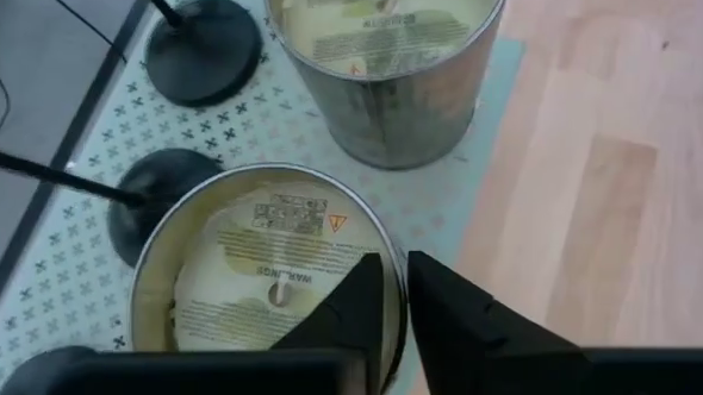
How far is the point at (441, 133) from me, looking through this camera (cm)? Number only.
15.5
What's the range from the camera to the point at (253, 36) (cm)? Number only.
21.5
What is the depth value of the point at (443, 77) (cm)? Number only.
11.5
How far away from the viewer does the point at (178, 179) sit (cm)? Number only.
19.5
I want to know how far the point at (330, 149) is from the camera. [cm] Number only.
19.7
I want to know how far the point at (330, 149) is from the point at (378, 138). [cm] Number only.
5.4
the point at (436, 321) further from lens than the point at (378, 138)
no
